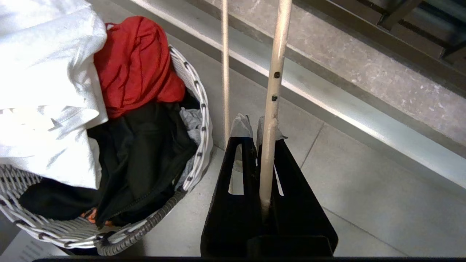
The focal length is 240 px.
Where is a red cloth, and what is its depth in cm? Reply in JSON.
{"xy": [139, 79], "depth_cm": 35.0}
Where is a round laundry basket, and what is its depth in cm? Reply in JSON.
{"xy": [73, 234], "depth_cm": 34.4}
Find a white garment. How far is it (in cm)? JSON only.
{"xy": [52, 30], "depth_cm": 28.7}
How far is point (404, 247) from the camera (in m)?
0.672
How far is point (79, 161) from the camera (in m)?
0.314
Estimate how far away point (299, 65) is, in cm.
53.5
